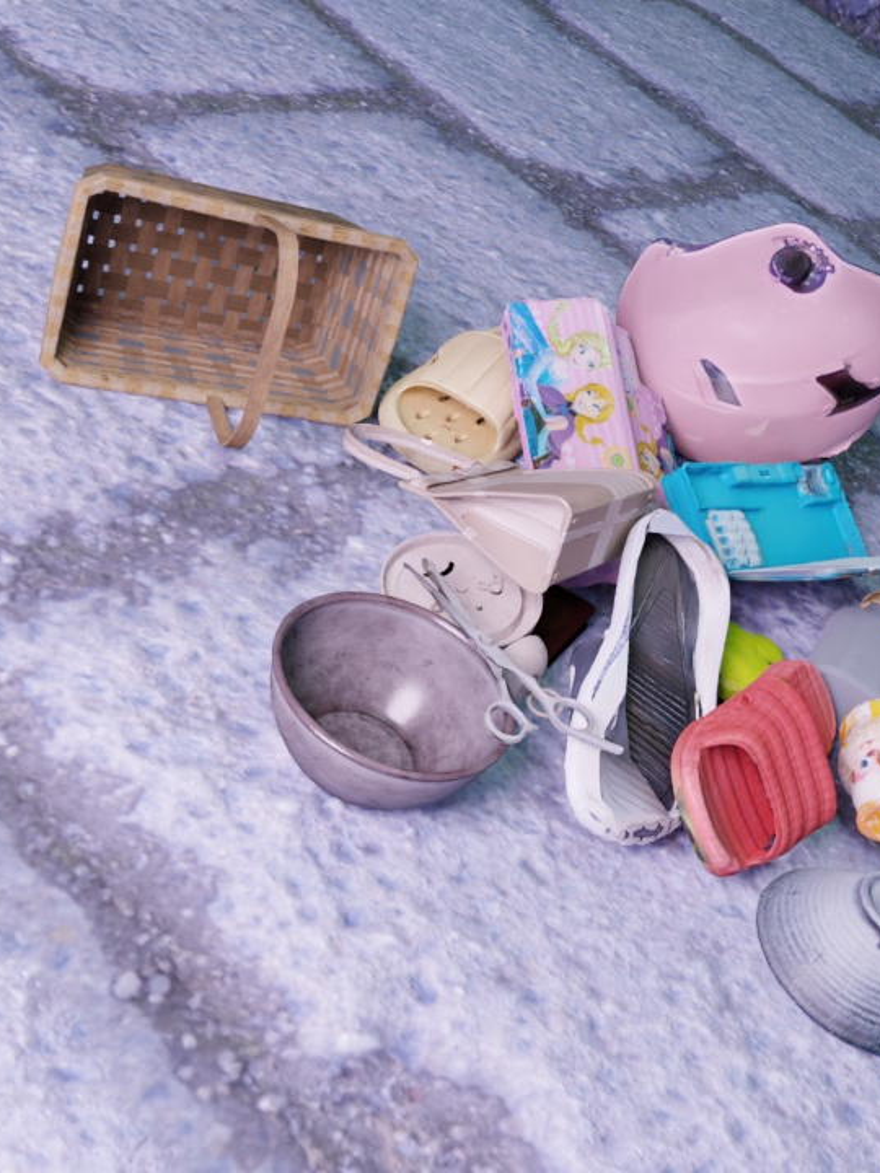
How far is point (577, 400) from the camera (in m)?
1.106
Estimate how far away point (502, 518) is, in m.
0.973
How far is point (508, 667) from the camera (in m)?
0.872
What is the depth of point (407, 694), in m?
0.823
